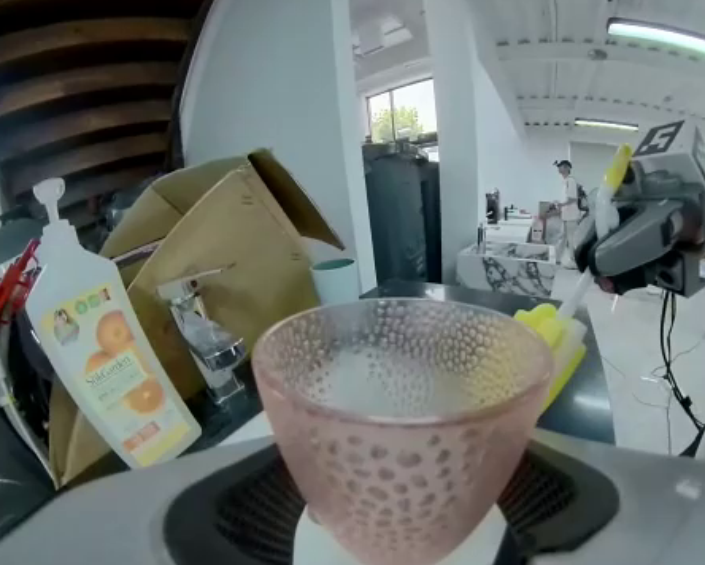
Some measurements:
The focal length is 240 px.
> What distance is the spot at pixel (173, 403) from the camera at? Give it in cm.
21.8
> From this vantage point, how far off is the spot at pixel (400, 108)? Give it in cm.
397.0
> I'm wondering how far the spot at pixel (173, 403) is from the spot at pixel (589, 362). Give it in cm.
53.8
> Tell me the distance between the camera and the spot at pixel (427, 132). Give it in cm.
382.4
> As seen in the photo, which lies farther from the camera: the spot at pixel (369, 232) or the spot at pixel (589, 362)?
spot at pixel (369, 232)
> How far away does the spot at pixel (402, 349) sit from the point where this was shot? Give it in cm.
9.7
> For this image, determine the depth of the spot at pixel (324, 199). Give it in cm.
91.3
> From the spot at pixel (400, 108), how far is the spot at pixel (324, 199)? Give it in cm.
432.7
